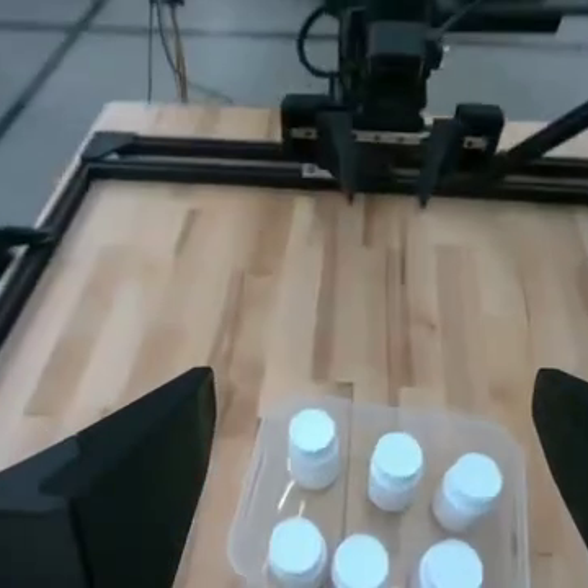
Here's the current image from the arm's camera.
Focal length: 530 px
Q: how much distance between gripper fingers and the white cap at (x=360, y=561)
1. 50.0 cm 2. 77.2 cm 3. 32.4 cm 4. 21.0 cm
A: 3.
Q: In its own camera frame, must the tool tip rise or drop to point straight at the pill bottle at (x=312, y=425)?
1. down 2. up
A: 1.
Q: Forward distance along the gripper's axis, fingertips to the pill bottle at (x=312, y=425)?
1. 19.8 cm 2. 28.6 cm
A: 2.
